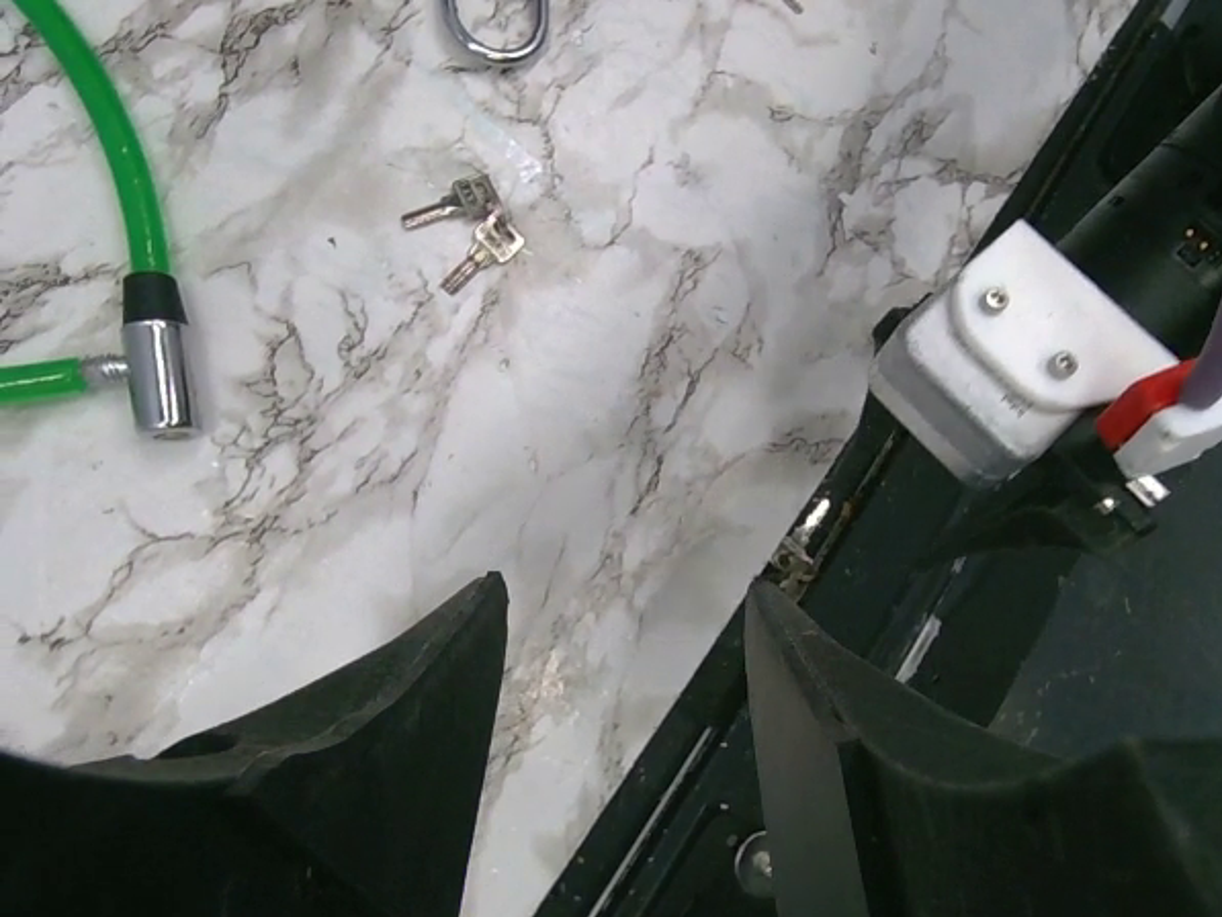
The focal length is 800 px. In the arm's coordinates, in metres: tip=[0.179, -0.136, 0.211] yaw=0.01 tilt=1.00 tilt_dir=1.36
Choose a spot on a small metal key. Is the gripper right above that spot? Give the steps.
Small metal key: at (498, 240)
Going straight down, the gripper lands at: (499, 587)
Gap right in the image ~ -0.004 m
Gap up in the image ~ 0.147 m
Image right, in the arm's axes = (cos(yaw), sin(yaw)) = (cos(0.01), sin(0.01)) = (1.000, 0.010)
Image up, in the arm's axes = (-sin(yaw), cos(yaw)) = (-0.010, 1.000)
Move = gap right * image right + gap up * image up = -0.004 * (1.000, 0.010) + 0.147 * (-0.010, 1.000) = (-0.005, 0.147) m
Goal = tip + move = (0.179, -0.136) + (-0.005, 0.147) = (0.174, 0.011) m
Distance to move = sqrt((-0.005)**2 + 0.147**2) = 0.147 m
Lined up (within 0.02 m)? 0.147 >= 0.02, so no
